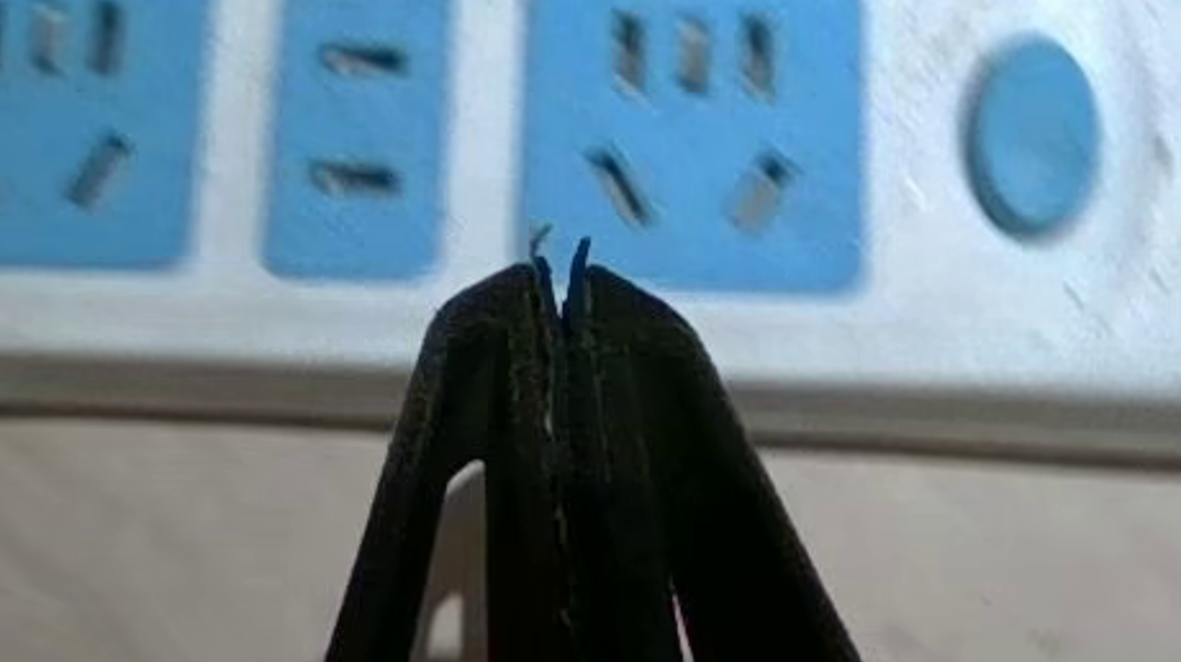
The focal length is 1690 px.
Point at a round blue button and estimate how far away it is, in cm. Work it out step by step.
Location: (1028, 111)
Endpoints: (1032, 37), (1032, 239)
Apparent size = 239 − 37 = 202 px
Real size ≈ 2.2 cm
Depth = focal length × real size ÷ apparent size = 1690 × 2.2 ÷ 202 = 18.4 cm
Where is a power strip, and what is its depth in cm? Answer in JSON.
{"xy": [150, 132], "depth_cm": 18.8}
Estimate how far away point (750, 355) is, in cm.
17.4
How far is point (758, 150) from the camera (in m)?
0.177
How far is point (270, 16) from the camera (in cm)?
18.7
